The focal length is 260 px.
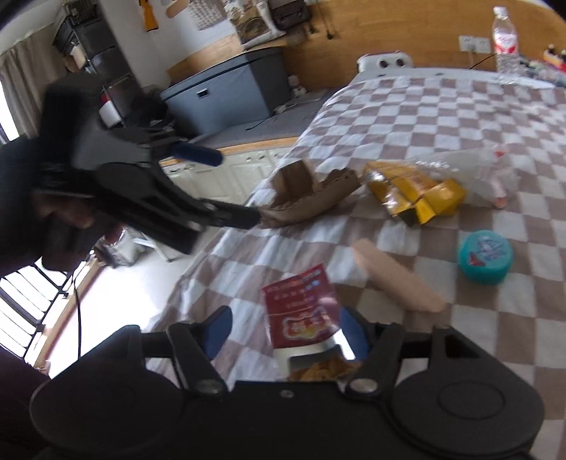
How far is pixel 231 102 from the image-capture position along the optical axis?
1259 millimetres

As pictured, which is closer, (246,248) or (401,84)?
(246,248)

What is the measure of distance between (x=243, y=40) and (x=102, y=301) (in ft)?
6.697

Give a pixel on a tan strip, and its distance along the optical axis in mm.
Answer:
[396, 280], 176 mm

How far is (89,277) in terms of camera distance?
73.09 inches

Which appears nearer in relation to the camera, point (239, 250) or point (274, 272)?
point (274, 272)

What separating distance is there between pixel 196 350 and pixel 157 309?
1520mm

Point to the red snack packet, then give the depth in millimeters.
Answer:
[304,311], 179 millimeters

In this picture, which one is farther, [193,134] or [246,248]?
[193,134]

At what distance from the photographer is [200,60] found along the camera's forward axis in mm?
1464

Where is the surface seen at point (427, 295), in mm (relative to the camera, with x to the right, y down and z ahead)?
(93, 33, 157)

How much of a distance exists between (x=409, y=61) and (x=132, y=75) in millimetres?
1825

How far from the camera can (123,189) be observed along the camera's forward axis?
12.5cm

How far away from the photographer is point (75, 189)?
0.366ft

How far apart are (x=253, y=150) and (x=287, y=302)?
1132 mm

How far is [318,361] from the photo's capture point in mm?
160

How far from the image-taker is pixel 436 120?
352 millimetres

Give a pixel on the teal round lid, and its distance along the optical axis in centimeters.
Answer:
[485, 257], 16.6 centimeters

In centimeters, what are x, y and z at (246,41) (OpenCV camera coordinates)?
(-24.6, -119.2, 118.8)

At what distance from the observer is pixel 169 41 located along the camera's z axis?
138.4 centimetres
